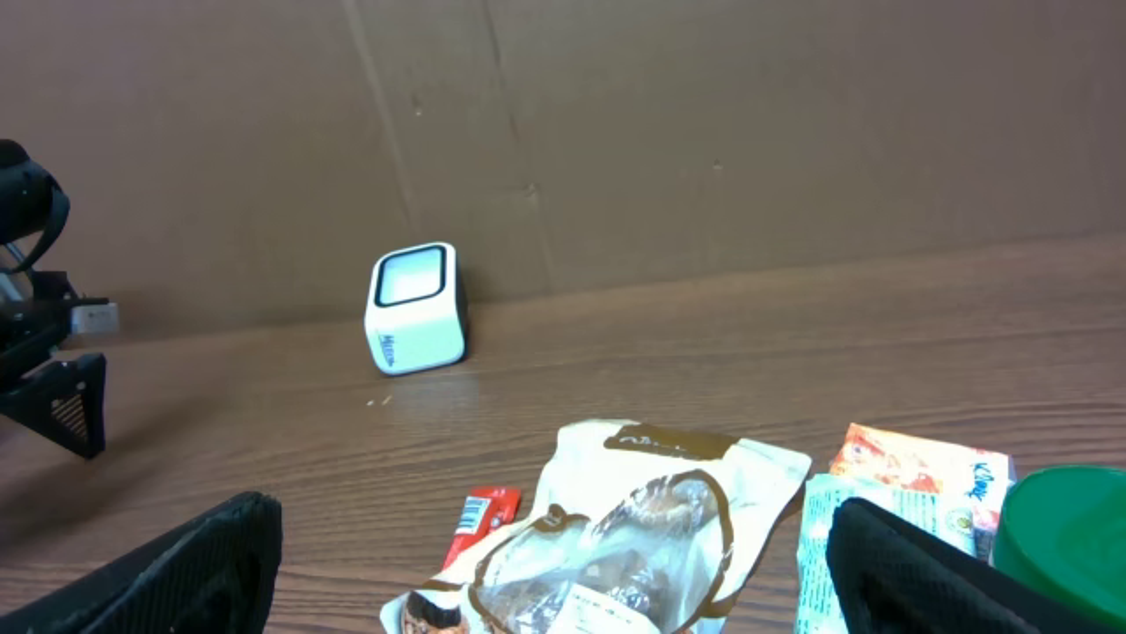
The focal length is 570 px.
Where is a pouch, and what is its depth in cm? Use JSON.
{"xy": [651, 511], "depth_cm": 30.0}
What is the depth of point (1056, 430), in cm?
32.5
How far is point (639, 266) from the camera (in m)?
0.621
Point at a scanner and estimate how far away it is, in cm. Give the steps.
Position in the image: (417, 309)
Edge pixels: (364, 319), (462, 300)
Size in the image = √((462 − 364)² + (319 − 300)²) = 100 px
Physical size ≈ 9.4 cm
Distance = focal length × physical size ÷ size in the image = 570 × 9.4 ÷ 100 = 53.6 cm
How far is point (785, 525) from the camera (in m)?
0.305
